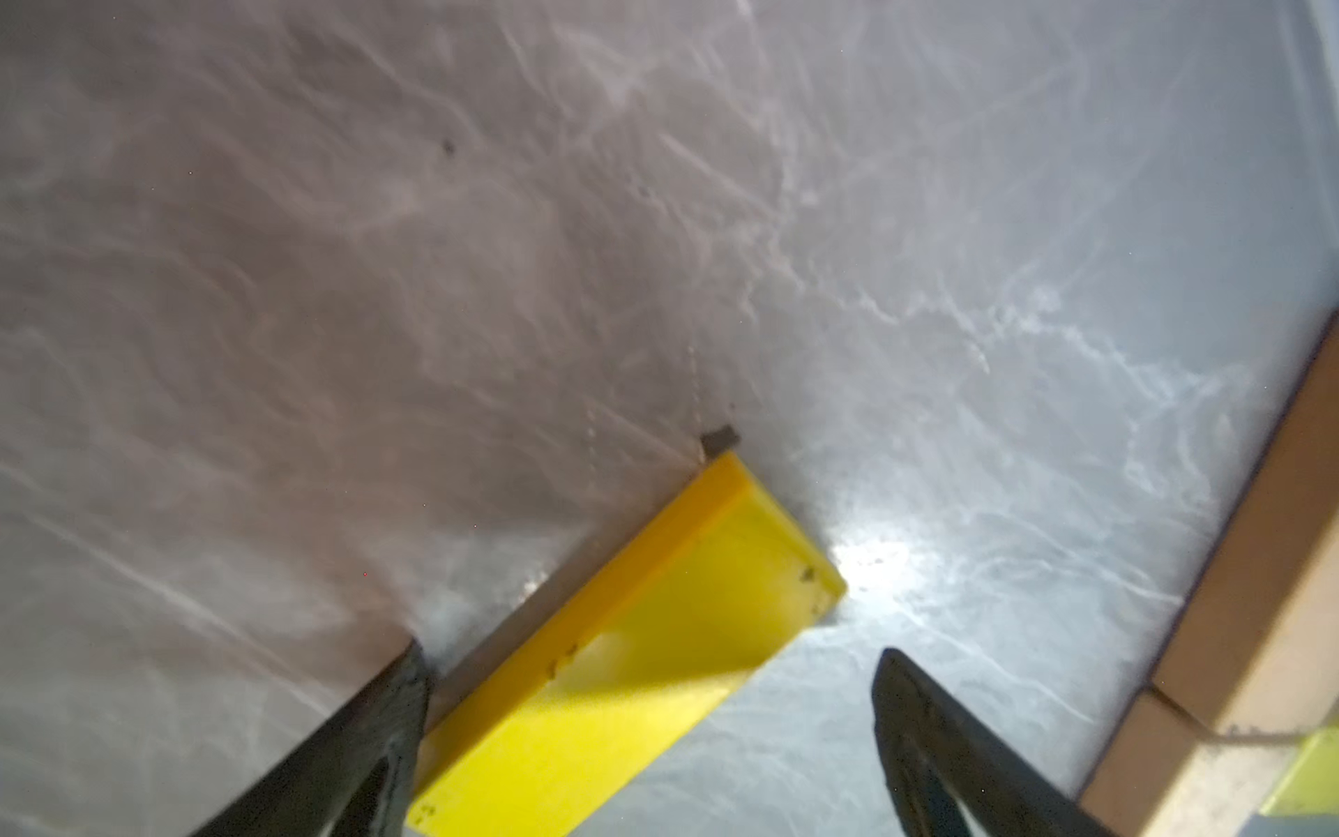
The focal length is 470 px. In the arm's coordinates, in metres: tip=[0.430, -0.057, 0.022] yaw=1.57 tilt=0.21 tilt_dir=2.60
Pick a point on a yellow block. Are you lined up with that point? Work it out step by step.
Yellow block: pixel (713, 588)
Spot straight below the gripper: (654, 675)
Gap right in the image ≈ 0.010 m
Gap up in the image ≈ 0.025 m
Image right, in the arm's axes = (cos(yaw), sin(yaw)) = (cos(1.57), sin(1.57)) = (0.001, 1.000)
Image up, in the arm's axes = (-sin(yaw), cos(yaw)) = (-1.000, 0.001)
Move = gap right × image right + gap up × image up = 0.010 × (0.001, 1.000) + 0.025 × (-1.000, 0.001) = (-0.025, 0.010) m
New position = tip + move = (0.430, -0.057) + (-0.025, 0.010) = (0.405, -0.047) m
Distance to move = √((-0.025)² + 0.010²) = 0.027 m
Lined up (within 0.02 m)? 0.027 ≥ 0.02, so no
